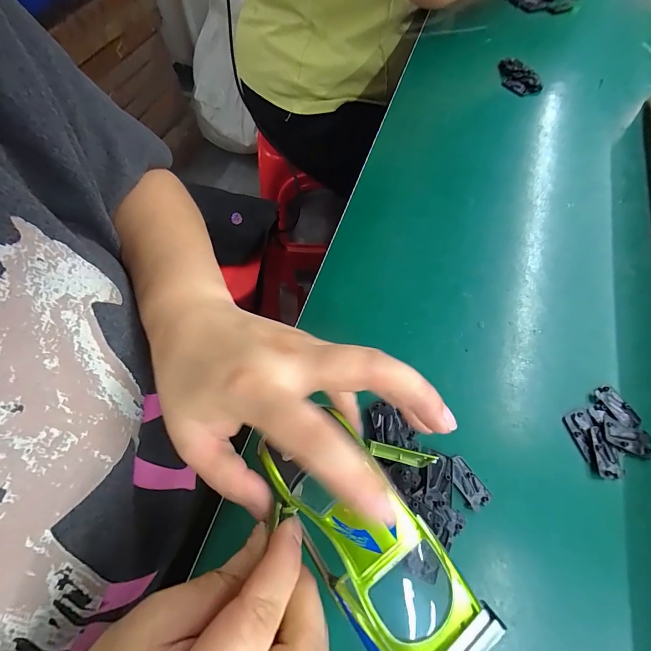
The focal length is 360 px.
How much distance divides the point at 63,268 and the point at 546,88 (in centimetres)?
50.9

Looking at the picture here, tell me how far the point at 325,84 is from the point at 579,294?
49.1 centimetres

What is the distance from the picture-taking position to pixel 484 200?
34.4 cm

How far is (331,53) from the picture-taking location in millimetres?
542

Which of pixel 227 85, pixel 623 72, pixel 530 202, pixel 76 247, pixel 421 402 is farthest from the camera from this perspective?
pixel 227 85

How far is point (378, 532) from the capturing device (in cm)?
15.4

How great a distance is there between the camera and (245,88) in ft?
2.148

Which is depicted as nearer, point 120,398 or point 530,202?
point 120,398

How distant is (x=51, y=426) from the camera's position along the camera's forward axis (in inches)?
6.59

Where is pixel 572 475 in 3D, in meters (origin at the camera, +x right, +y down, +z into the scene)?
(0.164, 0.100, 0.239)

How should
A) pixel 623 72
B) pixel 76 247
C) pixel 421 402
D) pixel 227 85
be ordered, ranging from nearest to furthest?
1. pixel 421 402
2. pixel 76 247
3. pixel 623 72
4. pixel 227 85

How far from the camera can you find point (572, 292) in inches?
11.82

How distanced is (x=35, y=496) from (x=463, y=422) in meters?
0.248

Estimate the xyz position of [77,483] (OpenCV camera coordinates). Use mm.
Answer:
(-125, 79, 180)

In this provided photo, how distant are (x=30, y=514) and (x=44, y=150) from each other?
181 mm

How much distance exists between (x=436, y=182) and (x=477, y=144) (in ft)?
0.234

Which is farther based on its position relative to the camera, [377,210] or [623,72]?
[623,72]

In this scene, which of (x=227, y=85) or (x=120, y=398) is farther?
(x=227, y=85)

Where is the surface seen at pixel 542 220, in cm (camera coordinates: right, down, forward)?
(20.3, -9.8, 33.6)

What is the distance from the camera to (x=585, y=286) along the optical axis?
30.3 cm

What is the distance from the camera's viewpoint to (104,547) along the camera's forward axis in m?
0.190

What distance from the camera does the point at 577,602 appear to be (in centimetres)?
20.8

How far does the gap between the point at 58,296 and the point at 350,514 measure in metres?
0.175
